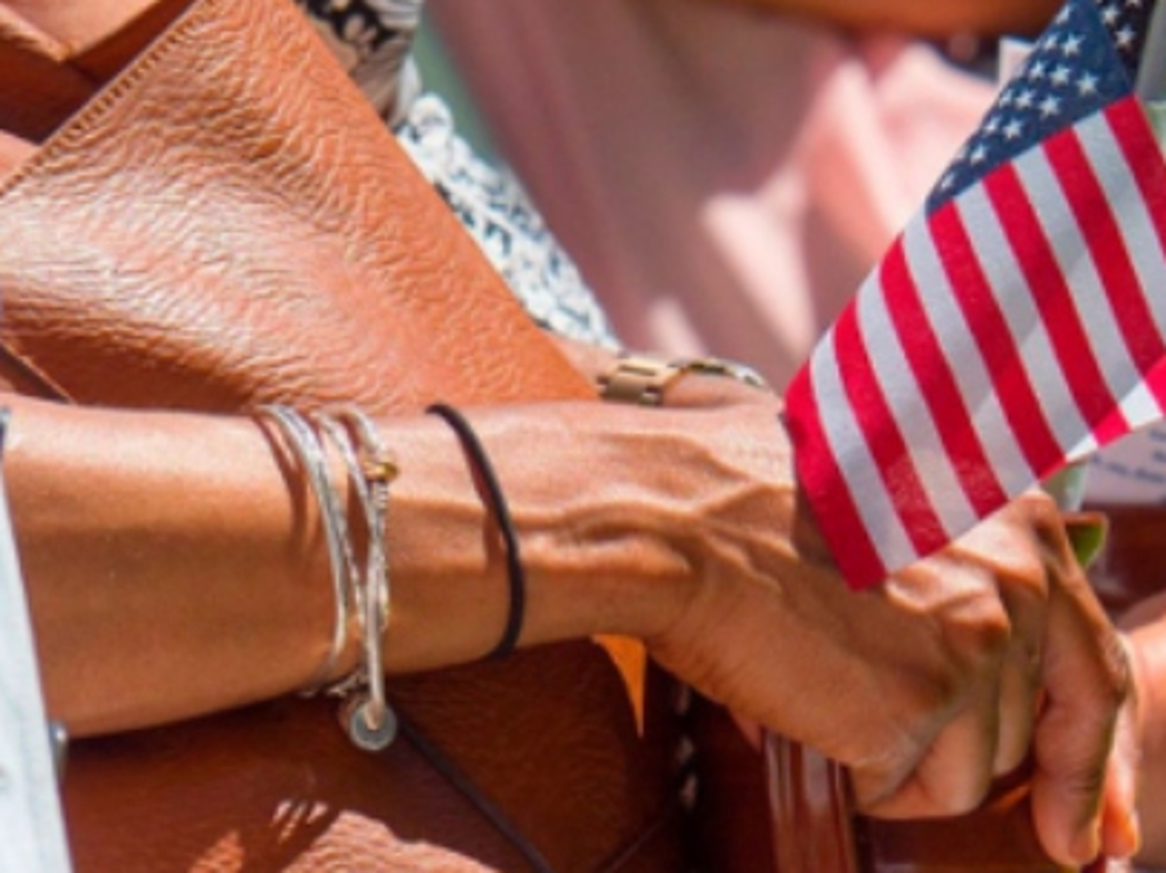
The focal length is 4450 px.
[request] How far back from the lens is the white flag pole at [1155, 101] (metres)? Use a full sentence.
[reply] In this image, the depth of the white flag pole at [1155, 101] is roughly 1.008 metres.
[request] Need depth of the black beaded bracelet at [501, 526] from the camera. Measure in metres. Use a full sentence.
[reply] In this image, the depth of the black beaded bracelet at [501, 526] is roughly 0.939 metres.
